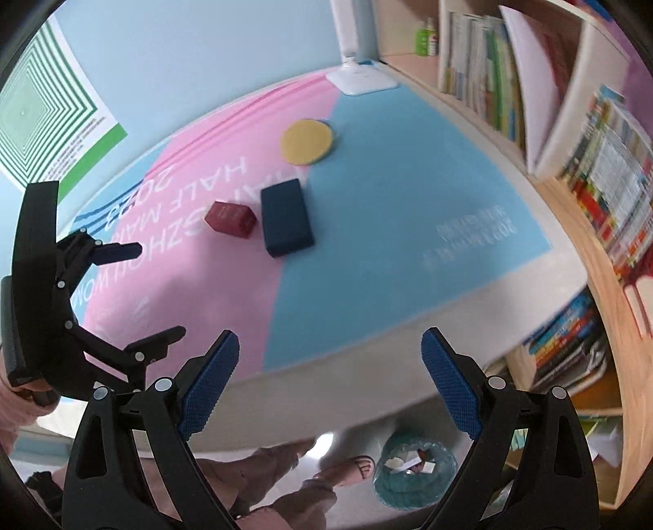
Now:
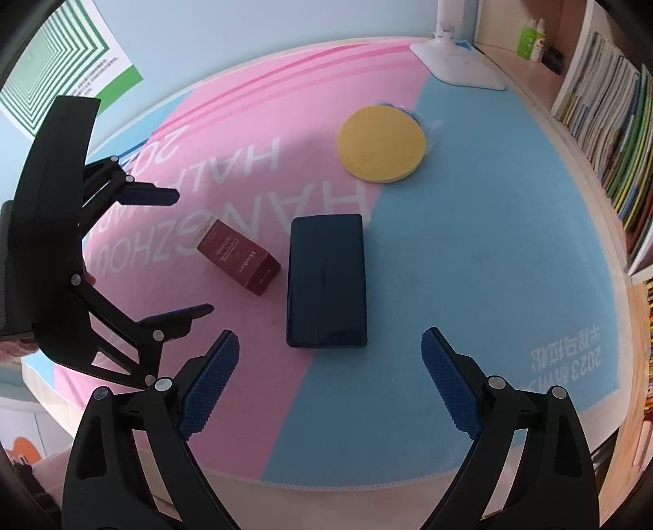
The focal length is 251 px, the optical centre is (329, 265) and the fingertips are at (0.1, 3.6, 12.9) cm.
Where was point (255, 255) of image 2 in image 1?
[241, 210]
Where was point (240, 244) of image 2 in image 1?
[230, 208]
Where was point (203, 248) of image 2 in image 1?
[208, 217]
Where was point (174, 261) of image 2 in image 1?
[184, 242]
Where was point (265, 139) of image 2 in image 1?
[235, 159]
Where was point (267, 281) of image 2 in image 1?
[250, 226]
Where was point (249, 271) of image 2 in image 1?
[238, 220]
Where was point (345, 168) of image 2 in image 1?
[287, 162]
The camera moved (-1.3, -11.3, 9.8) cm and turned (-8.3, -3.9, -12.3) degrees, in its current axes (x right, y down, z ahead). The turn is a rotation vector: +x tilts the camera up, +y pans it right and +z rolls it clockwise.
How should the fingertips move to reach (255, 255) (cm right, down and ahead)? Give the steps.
In image 1: (241, 210)
Lens distortion: too large to triangulate
Depth by eye ≈ 16.5 cm
Right of the camera = (x - centre x) · depth / focal length = (255 - 329) · 16.5 / 251 = -4.9 cm
Down from the camera = (y - centre y) · depth / focal length = (255 - 265) · 16.5 / 251 = -0.7 cm
From the fingertips = (right, down, depth) - fingertips = (-4.9, -0.7, 16.5) - (0.1, 3.6, 12.9) = (-5.0, -4.3, 3.6) cm
Between the fingers? no
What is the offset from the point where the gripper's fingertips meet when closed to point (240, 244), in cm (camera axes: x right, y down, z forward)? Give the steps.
In image 1: (230, 208)
Lens distortion: too large to triangulate
Depth by eye ≈ 16.9 cm
Right of the camera ≈ -6.3 cm
Down from the camera ≈ -1.5 cm
From the fingertips = (right, down, depth) - fingertips = (-6.3, -1.5, 16.9) - (0.1, 3.6, 12.9) = (-6.4, -5.1, 4.0) cm
Between the fingers? no
